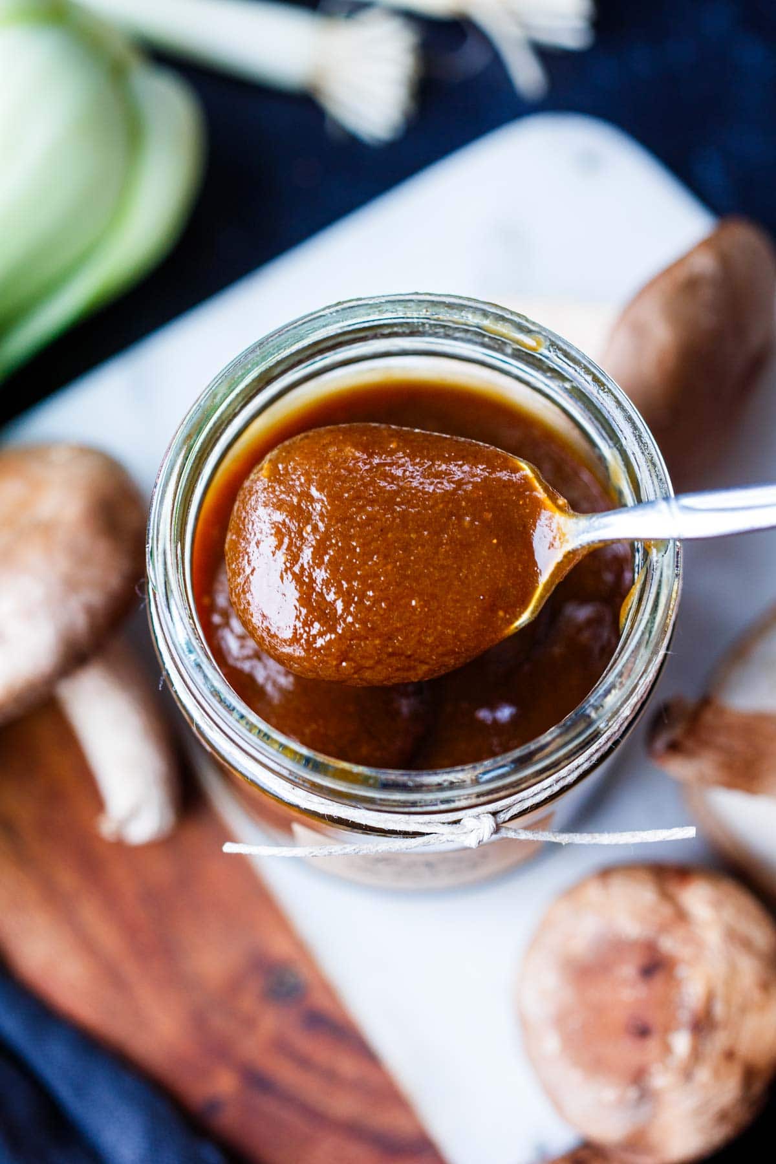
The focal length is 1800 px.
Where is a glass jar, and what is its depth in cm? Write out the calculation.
Location: (385, 793)
Edges: (385, 881), (427, 295)
Size in pixels = √((427 - 385)² + (881 - 295)²) = 588 px
True size ≈ 8.5 cm
Distance = focal length · true size / size in pixels = 1800 · 8.5 / 588 = 26.0 cm
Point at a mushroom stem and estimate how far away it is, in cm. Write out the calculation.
Location: (122, 743)
Edges: (97, 654), (148, 840)
Size in pixels = √((148 - 97)² + (840 - 654)²) = 193 px
True size ≈ 3.7 cm
Distance = focal length · true size / size in pixels = 1800 · 3.7 / 193 = 34.5 cm
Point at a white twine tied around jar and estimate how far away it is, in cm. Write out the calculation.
Location: (461, 837)
Edges: (224, 848), (694, 830)
Size in pixels = √((694 - 224)² + (848 - 830)²) = 470 px
True size ≈ 6.7 cm
Distance = focal length · true size / size in pixels = 1800 · 6.7 / 470 = 25.7 cm
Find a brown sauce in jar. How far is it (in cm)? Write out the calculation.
Location: (471, 688)
Edges: (196, 601), (621, 604)
Size in pixels = √((621 - 196)² + (604 - 601)²) = 425 px
True size ≈ 6.3 cm
Distance = focal length · true size / size in pixels = 1800 · 6.3 / 425 = 26.7 cm
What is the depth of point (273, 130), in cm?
44.6
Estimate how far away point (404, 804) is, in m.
0.246
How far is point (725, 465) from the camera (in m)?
0.360
